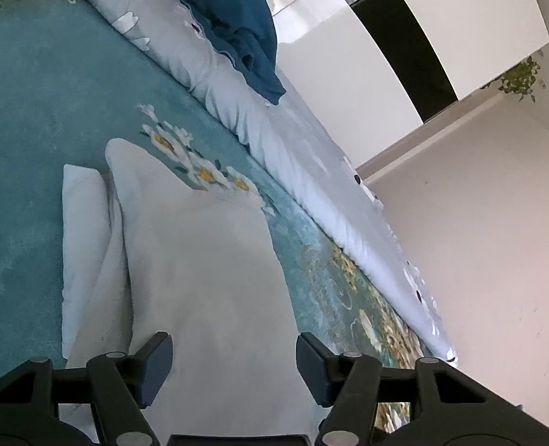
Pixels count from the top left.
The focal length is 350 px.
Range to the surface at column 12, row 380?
6.5 centimeters

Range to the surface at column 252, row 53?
67.7 centimeters

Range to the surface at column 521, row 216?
226.3 centimeters

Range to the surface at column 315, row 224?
64.6 centimeters

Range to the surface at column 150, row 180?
22.3 centimeters

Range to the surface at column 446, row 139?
334.1 centimeters

